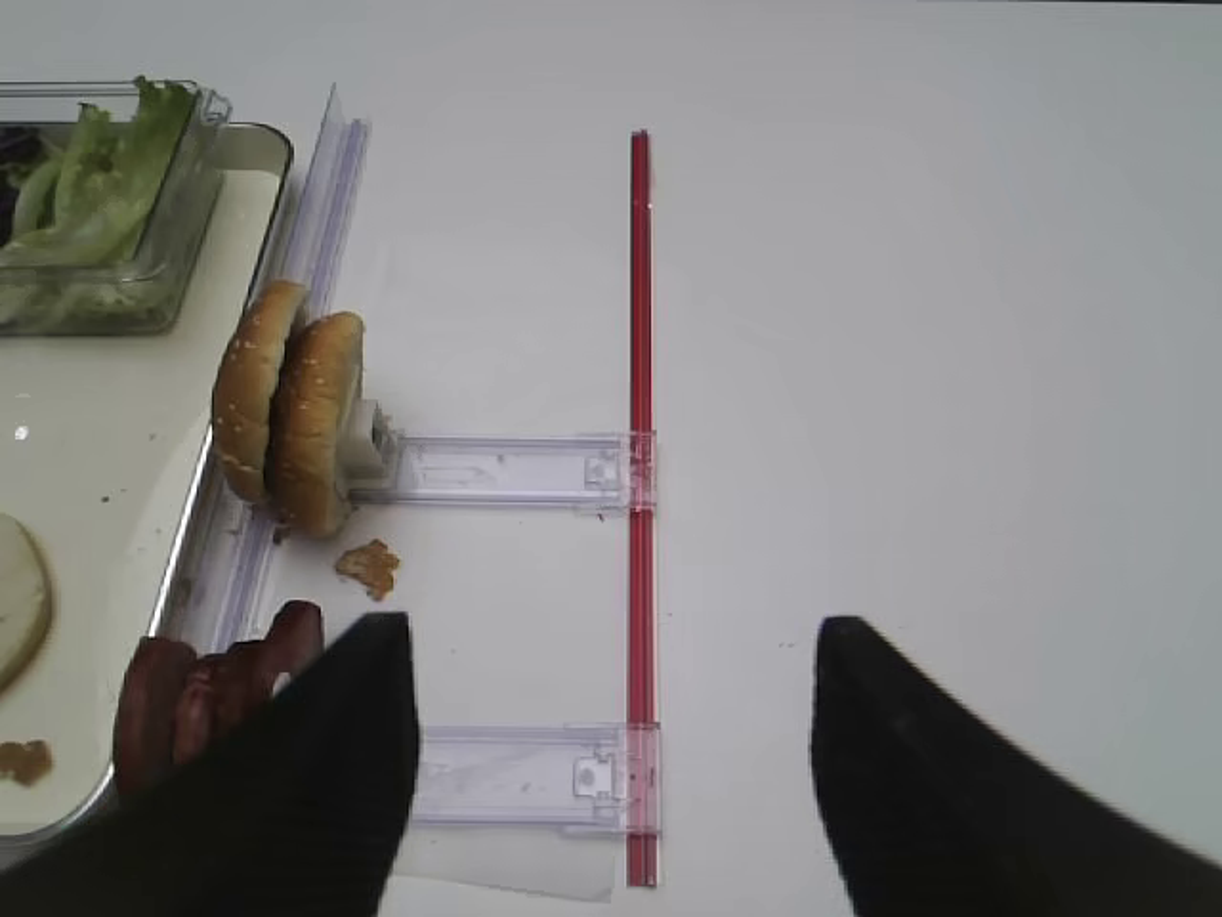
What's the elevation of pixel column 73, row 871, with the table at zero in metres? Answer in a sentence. Relative to the table, the height of pixel column 73, row 871 is 0.289 meters.
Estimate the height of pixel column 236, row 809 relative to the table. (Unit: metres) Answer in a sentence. Relative to the table, the height of pixel column 236, row 809 is 0.282 meters.
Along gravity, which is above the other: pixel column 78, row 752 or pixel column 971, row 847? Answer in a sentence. Of pixel column 78, row 752 and pixel column 971, row 847, pixel column 971, row 847 is higher.
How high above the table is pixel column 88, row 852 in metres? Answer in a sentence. Measured up from the table, pixel column 88, row 852 is at 0.287 meters.
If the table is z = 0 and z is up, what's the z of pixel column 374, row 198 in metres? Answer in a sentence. Pixel column 374, row 198 is 0.000 meters above the table.
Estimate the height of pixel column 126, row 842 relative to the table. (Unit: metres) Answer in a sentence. Relative to the table, the height of pixel column 126, row 842 is 0.286 meters.
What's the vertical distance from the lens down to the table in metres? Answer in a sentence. The lens's height over the table is 0.362 meters.
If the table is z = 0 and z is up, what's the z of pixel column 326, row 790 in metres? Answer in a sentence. Pixel column 326, row 790 is 0.271 meters above the table.
